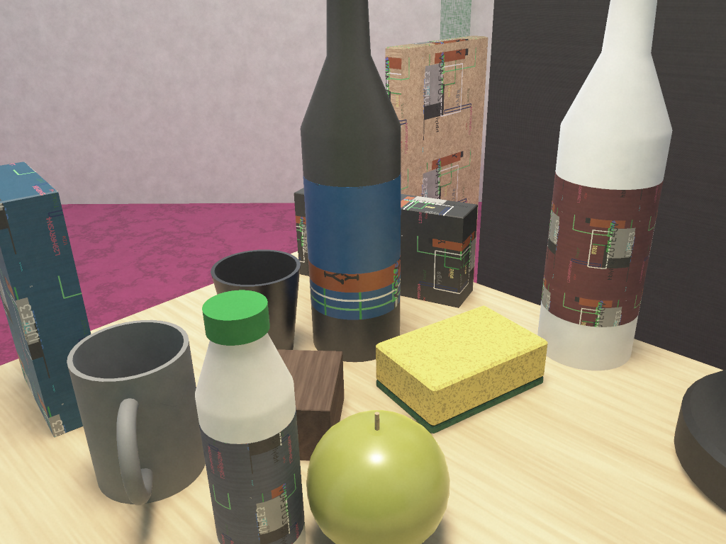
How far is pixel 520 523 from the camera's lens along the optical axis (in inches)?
14.53

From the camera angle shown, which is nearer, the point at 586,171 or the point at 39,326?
the point at 39,326

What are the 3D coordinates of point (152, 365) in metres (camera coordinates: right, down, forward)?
(-0.140, 0.062, 0.425)

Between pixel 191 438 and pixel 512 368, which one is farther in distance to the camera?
pixel 512 368

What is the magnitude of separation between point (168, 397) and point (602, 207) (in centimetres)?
31.7

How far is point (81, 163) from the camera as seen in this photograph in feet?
12.435

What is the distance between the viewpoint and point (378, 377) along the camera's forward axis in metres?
0.488

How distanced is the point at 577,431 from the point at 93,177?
387.2cm

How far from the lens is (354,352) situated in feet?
1.714

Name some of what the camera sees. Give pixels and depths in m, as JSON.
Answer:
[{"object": "mug", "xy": [142, 400], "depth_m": 0.361}, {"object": "bottle", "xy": [249, 426], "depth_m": 0.297}]

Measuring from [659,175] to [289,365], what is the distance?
293 millimetres

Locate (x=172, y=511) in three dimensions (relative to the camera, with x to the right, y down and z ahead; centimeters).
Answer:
(-11.4, 14.4, 38.3)

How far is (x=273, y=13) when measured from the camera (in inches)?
133.67

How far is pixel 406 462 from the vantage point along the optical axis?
32.2 centimetres

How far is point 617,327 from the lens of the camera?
1.618 feet

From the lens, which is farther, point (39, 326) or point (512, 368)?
point (512, 368)

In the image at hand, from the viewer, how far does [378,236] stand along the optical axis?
48.5 cm

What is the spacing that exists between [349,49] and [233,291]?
0.219 meters
